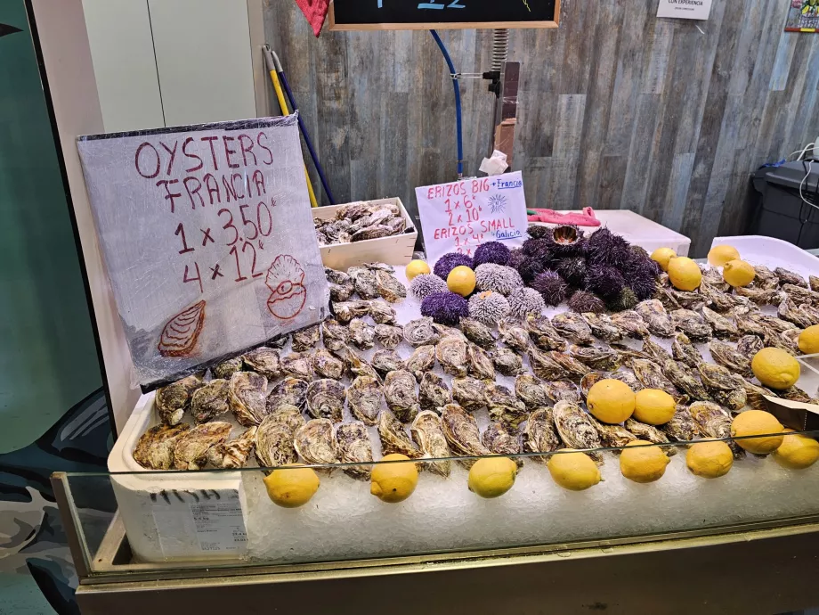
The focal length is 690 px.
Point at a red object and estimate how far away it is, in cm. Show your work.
Location: (566, 217)
Opposite edges: (528, 217), (599, 220)
Apparent size = sqrt((599 - 528)**2 + (220 - 217)**2) = 71 px
Real size ~ 22.3 cm
Distance from the camera = focal length * real size / apparent size = 690 * 22.3 / 71 = 216.7 cm
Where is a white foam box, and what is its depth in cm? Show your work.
Location: (369, 246)
Opposite edges: (320, 246), (417, 239)
Apparent size = sqrt((417 - 320)**2 + (246 - 239)**2) = 97 px
Real size ~ 23.0 cm
Distance from the camera = focal length * real size / apparent size = 690 * 23.0 / 97 = 163.6 cm
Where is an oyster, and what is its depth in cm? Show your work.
Location: (432, 442)
Opposite edges: (421, 412), (443, 476)
Apparent size = sqrt((443 - 421)**2 + (476 - 412)**2) = 68 px
Real size ~ 11.0 cm
Distance from the camera = focal length * real size / apparent size = 690 * 11.0 / 68 = 111.6 cm
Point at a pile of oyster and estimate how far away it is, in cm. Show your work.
Location: (360, 223)
Opposite edges: (316, 230), (403, 217)
Apparent size = sqrt((403 - 316)**2 + (230 - 217)**2) = 88 px
Real size ~ 21.4 cm
Distance from the camera = focal length * real size / apparent size = 690 * 21.4 / 88 = 167.8 cm
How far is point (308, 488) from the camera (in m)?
0.988
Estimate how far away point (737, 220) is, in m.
2.961
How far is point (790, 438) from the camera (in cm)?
108.9
